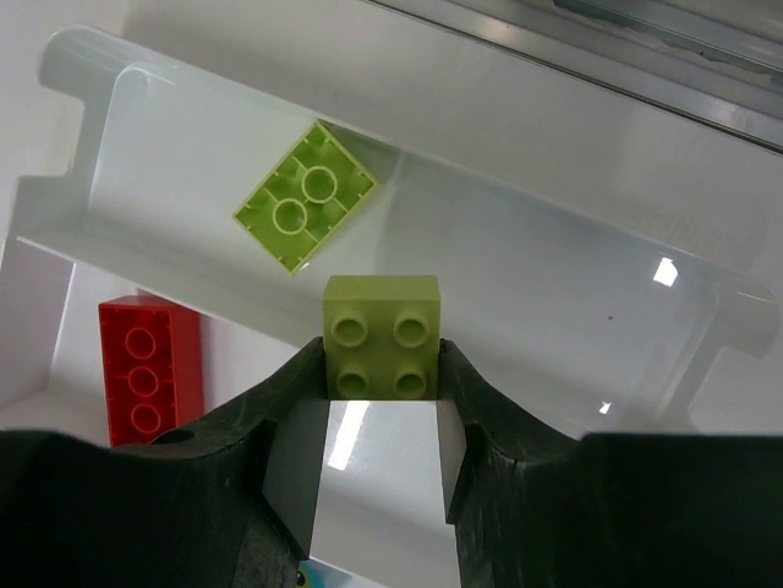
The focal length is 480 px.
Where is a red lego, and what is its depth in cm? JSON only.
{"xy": [151, 336], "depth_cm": 18.9}
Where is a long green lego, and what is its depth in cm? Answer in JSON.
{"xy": [382, 319], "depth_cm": 12.5}
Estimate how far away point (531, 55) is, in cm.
18.0
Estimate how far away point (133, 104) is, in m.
0.195
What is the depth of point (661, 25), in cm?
17.6
